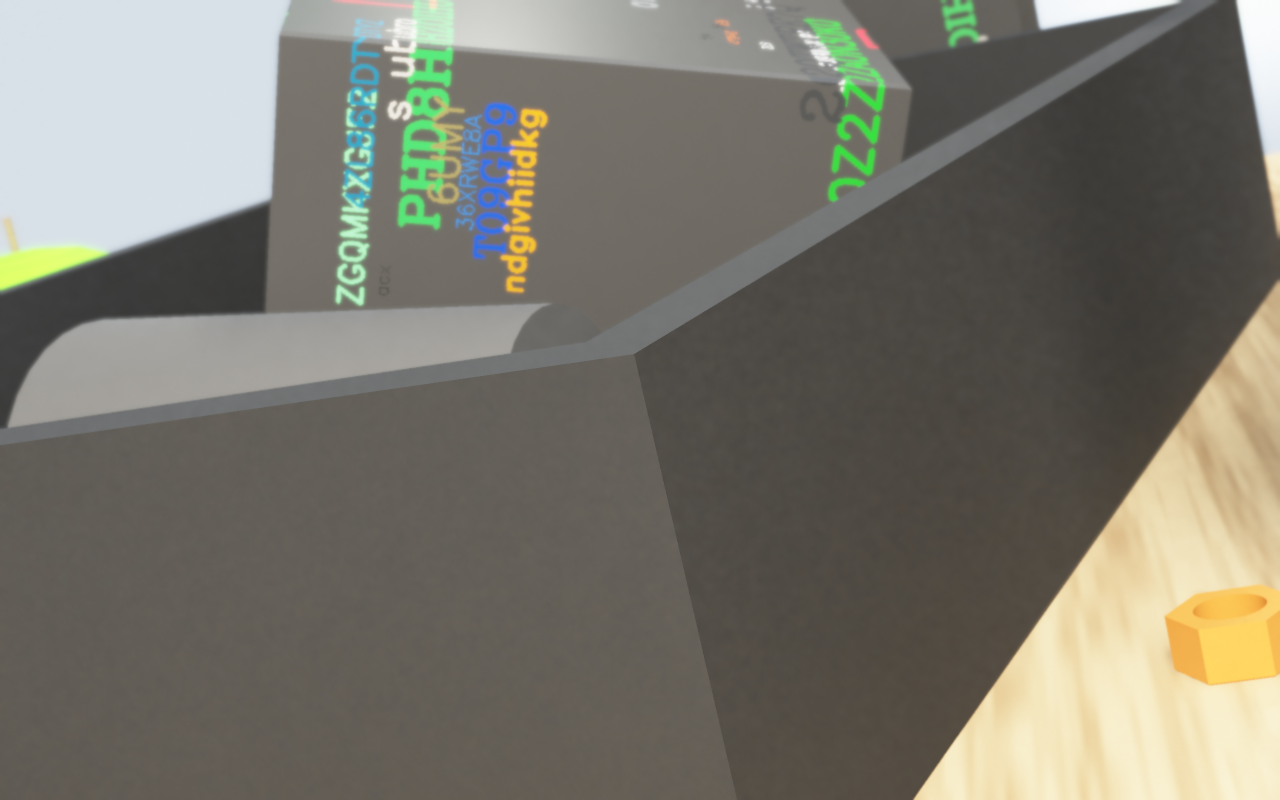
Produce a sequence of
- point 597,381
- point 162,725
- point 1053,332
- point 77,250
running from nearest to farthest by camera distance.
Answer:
point 597,381 < point 162,725 < point 1053,332 < point 77,250

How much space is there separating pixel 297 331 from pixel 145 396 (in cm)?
2.9

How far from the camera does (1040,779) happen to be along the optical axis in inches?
11.57

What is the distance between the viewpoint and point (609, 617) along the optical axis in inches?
9.79

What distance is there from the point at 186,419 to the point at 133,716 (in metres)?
0.042

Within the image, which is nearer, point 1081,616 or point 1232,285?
point 1081,616

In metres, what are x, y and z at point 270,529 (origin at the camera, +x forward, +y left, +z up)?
(0.265, 0.044, -0.015)

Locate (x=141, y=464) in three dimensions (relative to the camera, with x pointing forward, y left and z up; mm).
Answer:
(270, 61, -8)

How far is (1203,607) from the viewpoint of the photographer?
322 millimetres

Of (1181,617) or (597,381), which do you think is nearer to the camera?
(597,381)

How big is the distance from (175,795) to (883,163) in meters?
0.210

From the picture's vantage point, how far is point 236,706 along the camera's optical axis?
0.899 ft

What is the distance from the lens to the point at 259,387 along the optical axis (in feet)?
1.267

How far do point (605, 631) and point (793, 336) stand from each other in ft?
0.166

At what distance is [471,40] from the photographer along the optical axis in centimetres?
42.7

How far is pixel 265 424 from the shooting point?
0.261m

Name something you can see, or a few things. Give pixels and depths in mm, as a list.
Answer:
- box [559,146]: 429 mm

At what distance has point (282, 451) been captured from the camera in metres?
0.261
